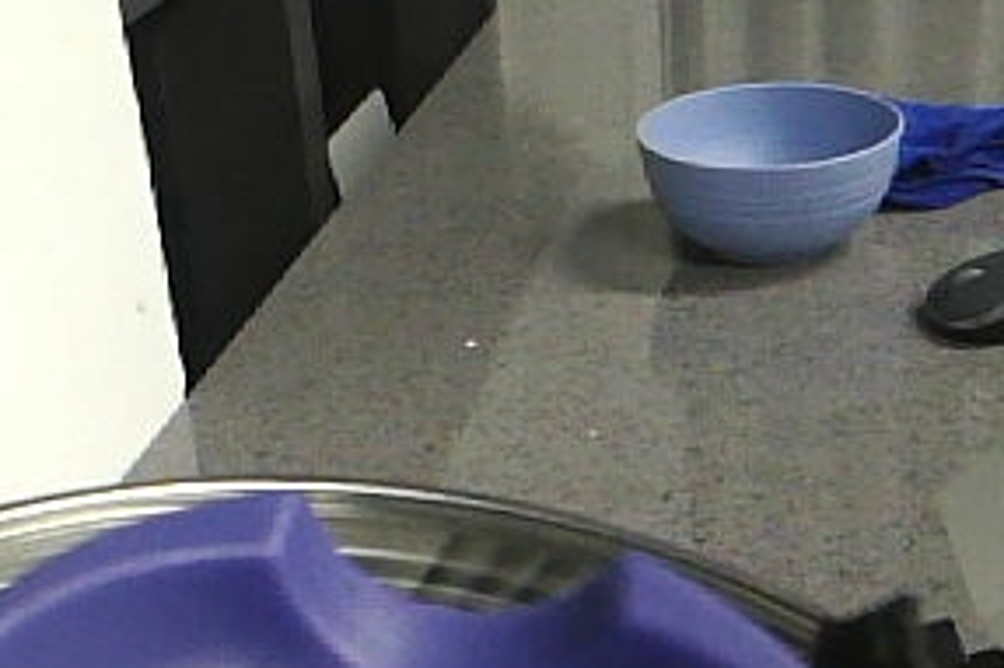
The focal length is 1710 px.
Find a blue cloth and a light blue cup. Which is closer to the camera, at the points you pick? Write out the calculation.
Blue cloth: pixel (960, 152), depth ≈ 101.8 cm
Light blue cup: pixel (774, 194), depth ≈ 89.9 cm
Depths: 89.9 < 101.8
Answer: light blue cup
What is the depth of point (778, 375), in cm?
82.7
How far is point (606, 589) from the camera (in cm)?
9.5
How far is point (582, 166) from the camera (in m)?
1.130
